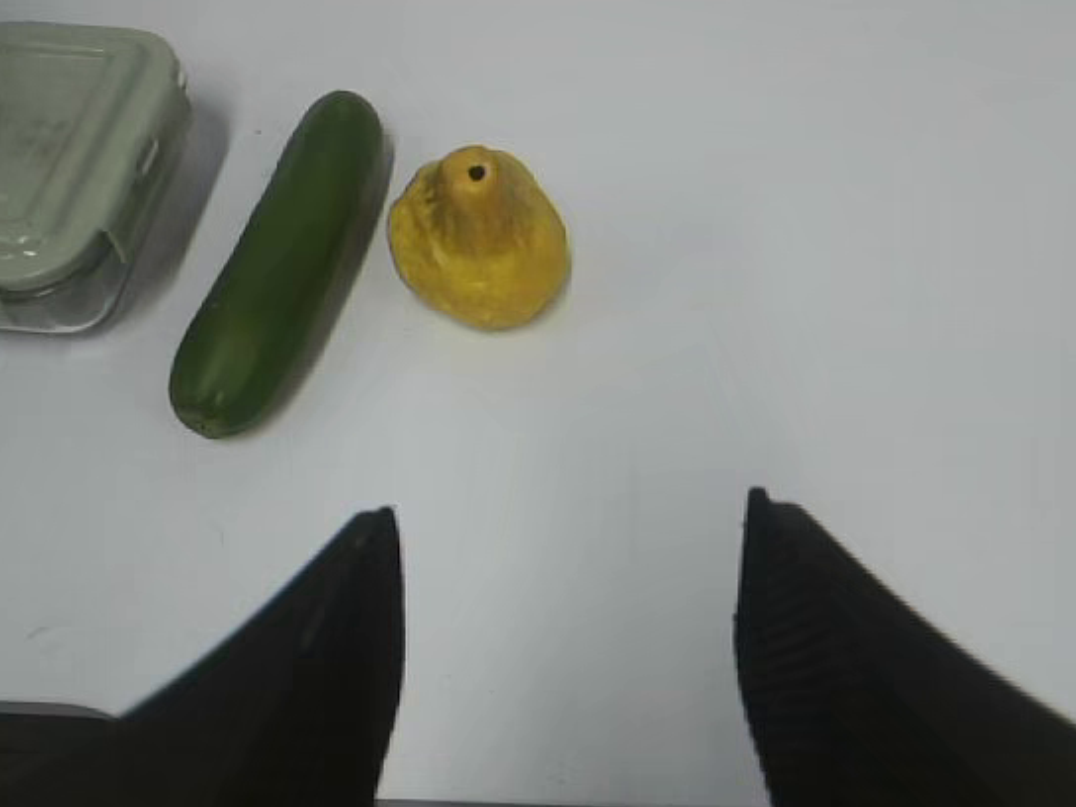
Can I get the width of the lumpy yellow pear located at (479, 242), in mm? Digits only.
65

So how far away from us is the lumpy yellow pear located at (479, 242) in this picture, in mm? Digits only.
362

